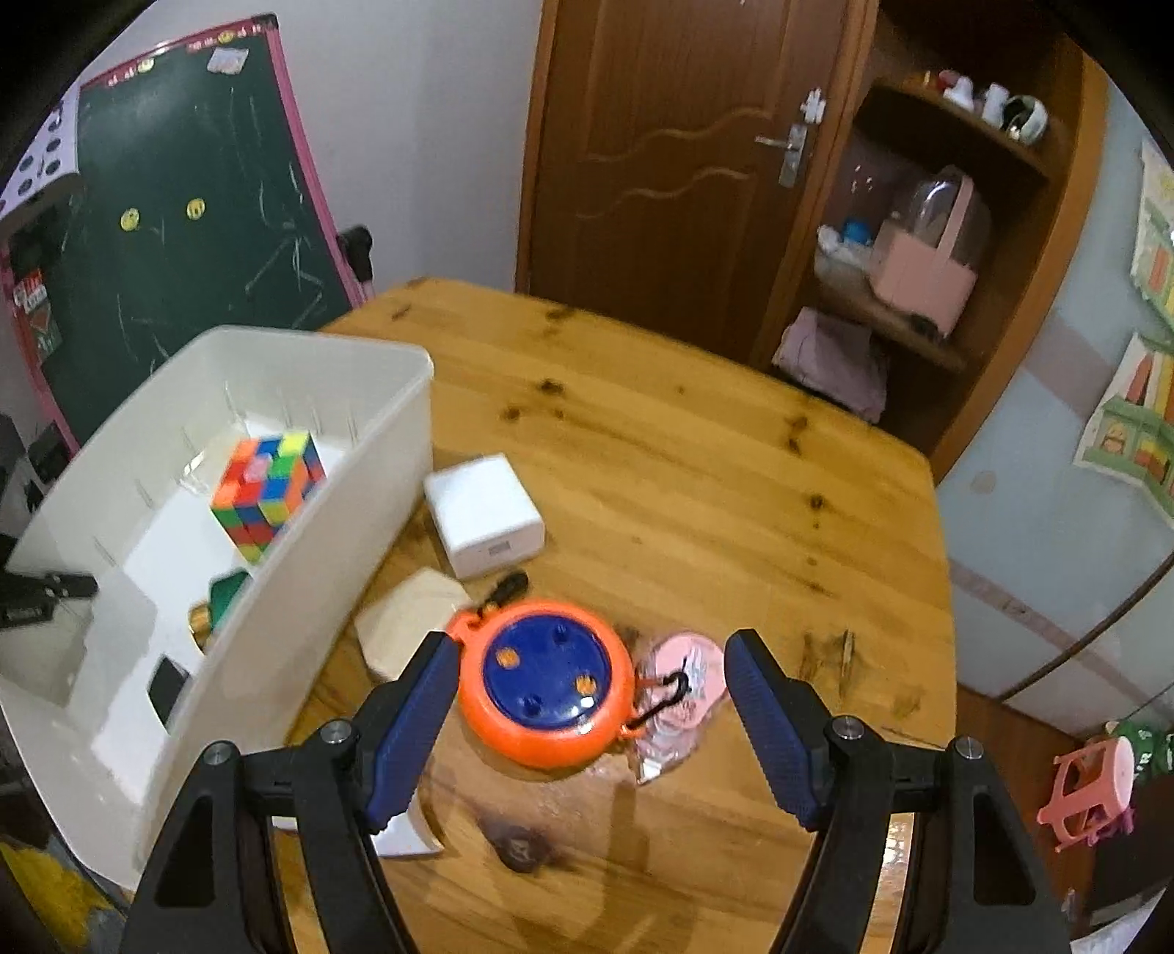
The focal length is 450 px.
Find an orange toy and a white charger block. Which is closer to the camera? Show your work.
Orange toy: pixel (548, 677), depth ≈ 17.9 cm
White charger block: pixel (486, 518), depth ≈ 23.3 cm
Depths: 17.9 < 23.3
Closer to the camera: orange toy
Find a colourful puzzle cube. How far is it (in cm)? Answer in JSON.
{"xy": [271, 475], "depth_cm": 20.0}
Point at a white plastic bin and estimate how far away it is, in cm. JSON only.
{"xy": [218, 379], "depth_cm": 26.7}
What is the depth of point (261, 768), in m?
0.058
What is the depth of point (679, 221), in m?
1.084
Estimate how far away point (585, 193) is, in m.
1.127
